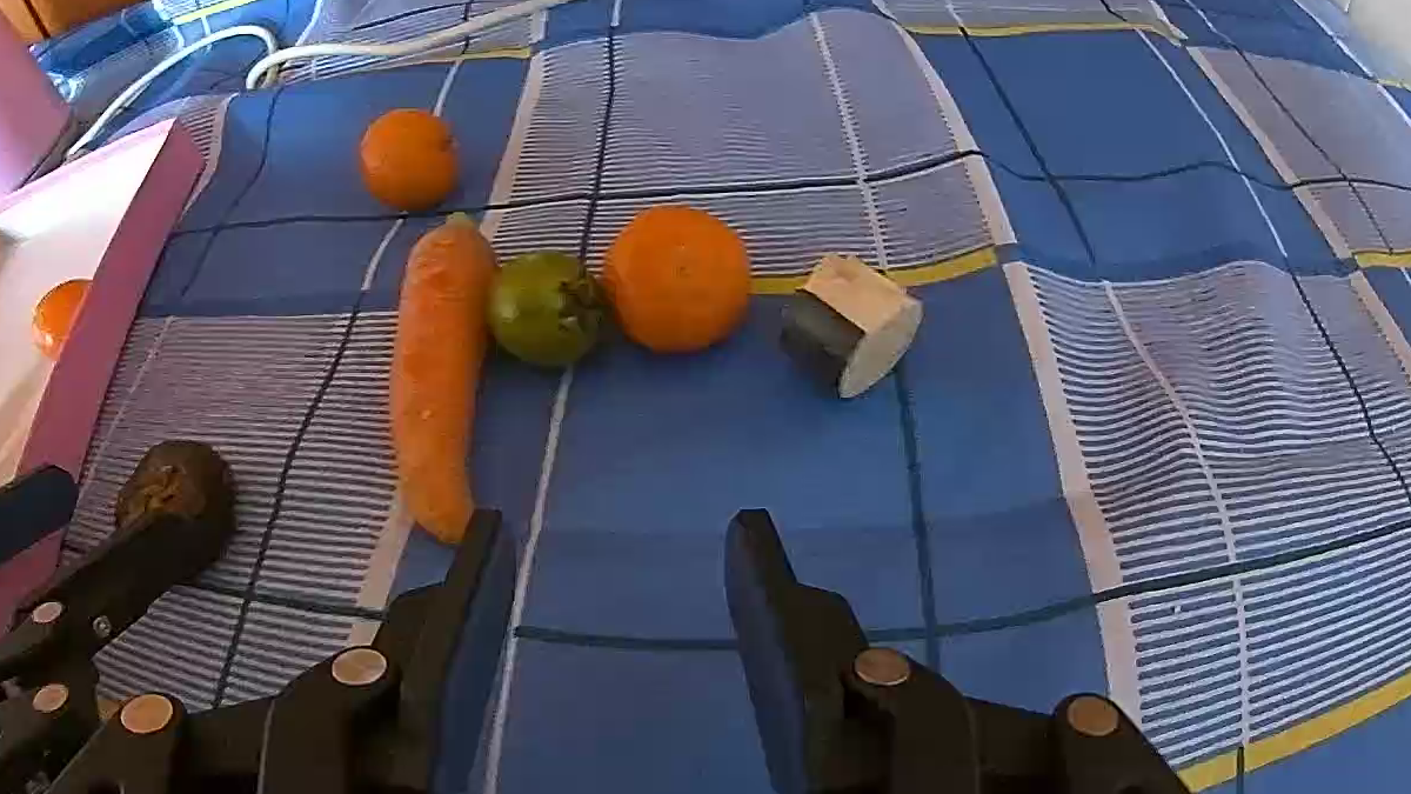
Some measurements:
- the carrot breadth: 24 millimeters
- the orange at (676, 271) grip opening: 38 millimeters
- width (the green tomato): 32 millimeters
